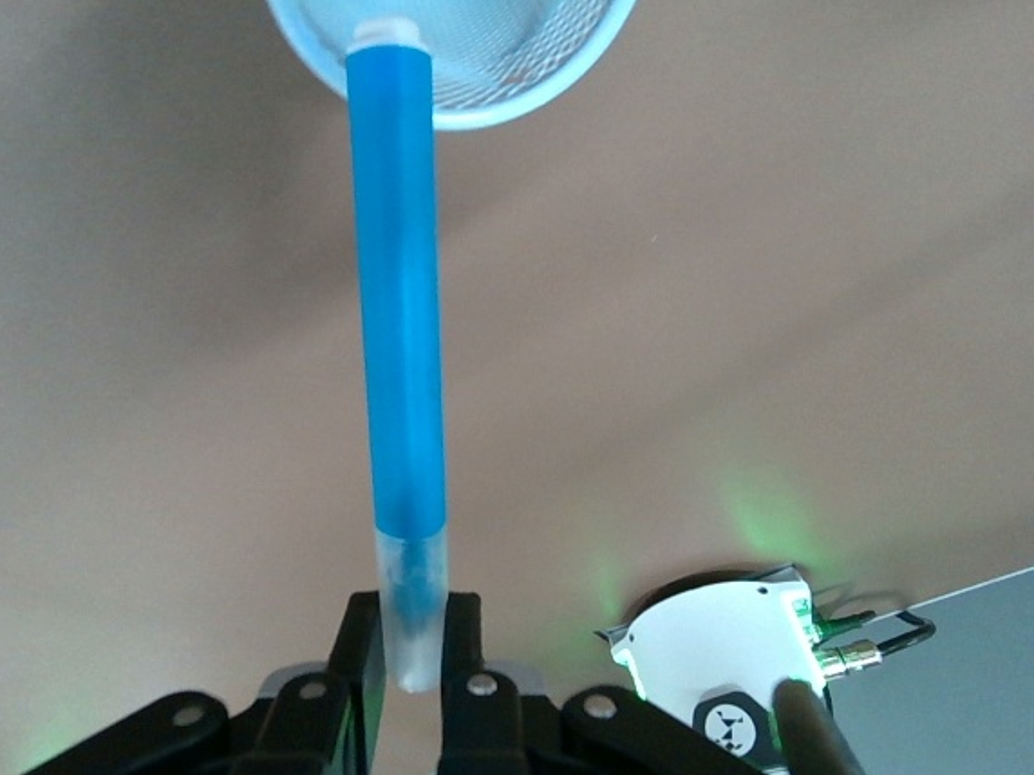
To fit around the bright blue felt-tip marker at pixel column 389, row 64, the fingers should spread 1.3 cm.
From the viewpoint of this photo, the bright blue felt-tip marker at pixel column 389, row 64 is 11.0 cm away.
The estimated length of the bright blue felt-tip marker at pixel column 389, row 64 is 13.3 cm.
